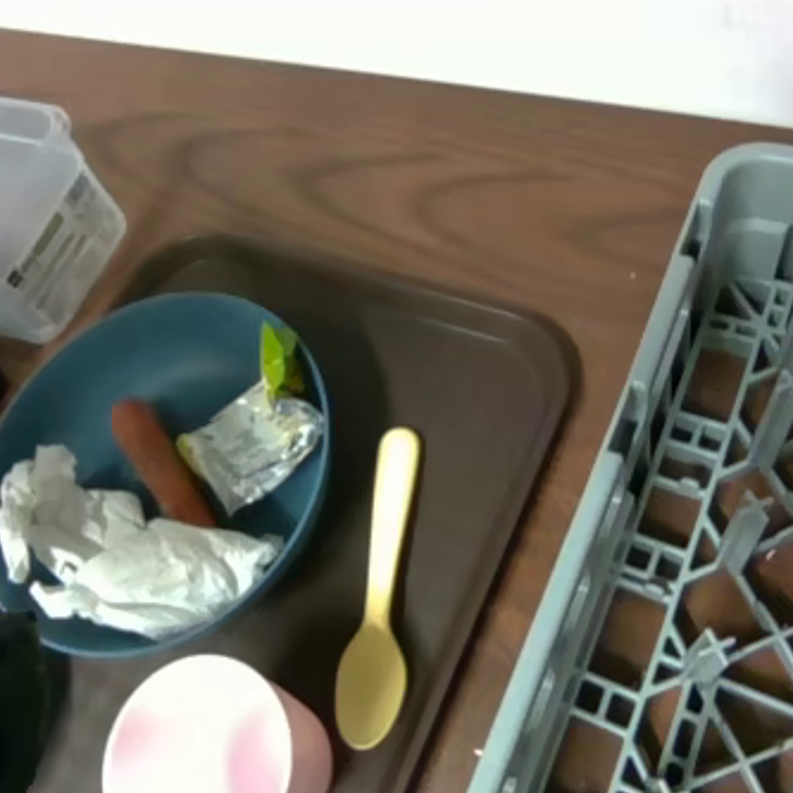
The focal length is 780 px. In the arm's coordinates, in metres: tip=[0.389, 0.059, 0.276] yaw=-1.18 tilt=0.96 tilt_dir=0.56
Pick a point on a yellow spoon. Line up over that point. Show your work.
Yellow spoon: at (372, 670)
Spot straight below the gripper: (563, 780)
Gap right in the picture ≈ -0.085 m
Gap up in the picture ≈ 0.047 m
Picture right, in the arm's axes = (cos(yaw), sin(yaw)) = (cos(-1.18), sin(-1.18)) = (0.381, -0.925)
Picture up, in the arm's axes = (-sin(yaw), cos(yaw)) = (0.925, 0.381)
Move = gap right × picture right + gap up × picture up = -0.085 × (0.381, -0.925) + 0.047 × (0.925, 0.381) = (0.011, 0.097) m
New position = tip + move = (0.389, 0.059) + (0.011, 0.097) = (0.400, 0.156) m
Distance to move = √(0.011² + 0.097²) = 0.098 m
Lined up already (within 0.02 m)? 0.098 ≥ 0.02, so no
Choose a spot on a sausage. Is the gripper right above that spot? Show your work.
Sausage: at (139, 432)
Spot straight below the gripper: (563, 780)
Gap right in the picture ≈ -0.217 m
Gap up in the picture ≈ 0.174 m
Picture right, in the arm's axes = (cos(yaw), sin(yaw)) = (cos(-1.18), sin(-1.18)) = (0.381, -0.925)
Picture up, in the arm's axes = (-sin(yaw), cos(yaw)) = (0.925, 0.381)
Move = gap right × picture right + gap up × picture up = -0.217 × (0.381, -0.925) + 0.174 × (0.925, 0.381) = (0.078, 0.267) m
New position = tip + move = (0.389, 0.059) + (0.078, 0.267) = (0.467, 0.326) m
Distance to move = √(0.078² + 0.267²) = 0.278 m
Lined up (within 0.02 m)? 0.278 ≥ 0.02, so no
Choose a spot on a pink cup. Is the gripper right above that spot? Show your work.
Pink cup: at (217, 751)
Spot straight below the gripper: (563, 780)
Gap right in the picture ≈ -0.124 m
Gap up in the picture ≈ 0.007 m
Picture right, in the arm's axes = (cos(yaw), sin(yaw)) = (cos(-1.18), sin(-1.18)) = (0.381, -0.925)
Picture up, in the arm's axes = (-sin(yaw), cos(yaw)) = (0.925, 0.381)
Move = gap right × picture right + gap up × picture up = -0.124 × (0.381, -0.925) + 0.007 × (0.925, 0.381) = (-0.041, 0.117) m
New position = tip + move = (0.389, 0.059) + (-0.041, 0.117) = (0.348, 0.176) m
Distance to move = √((-0.041)² + 0.117²) = 0.124 m
Lined up (within 0.02 m)? 0.124 ≥ 0.02, so no
